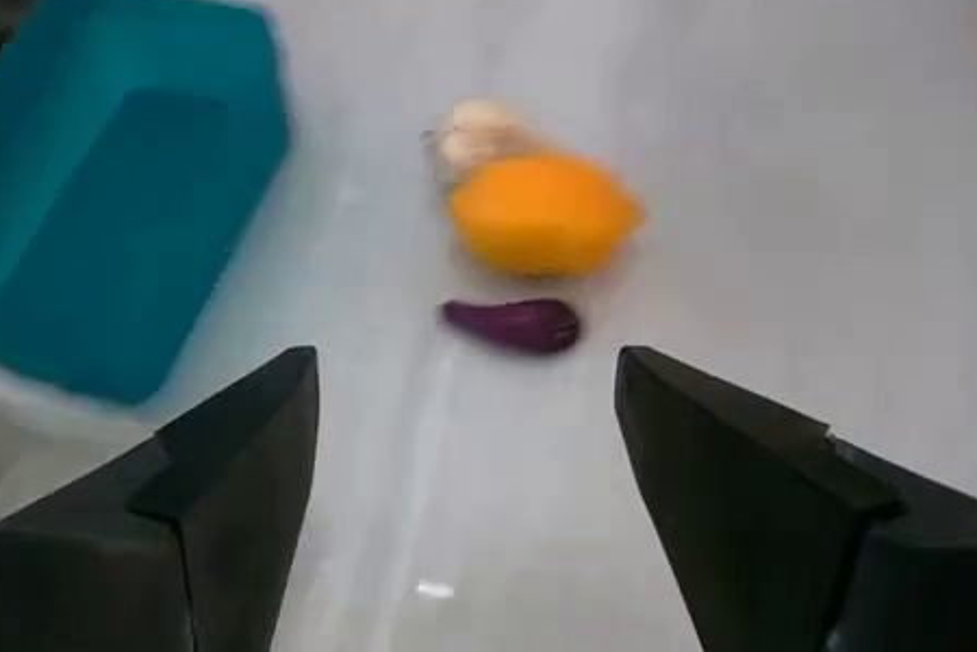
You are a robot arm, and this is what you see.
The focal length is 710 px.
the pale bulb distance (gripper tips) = 8.2 in
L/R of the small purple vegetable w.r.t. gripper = Right
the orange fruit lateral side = Right
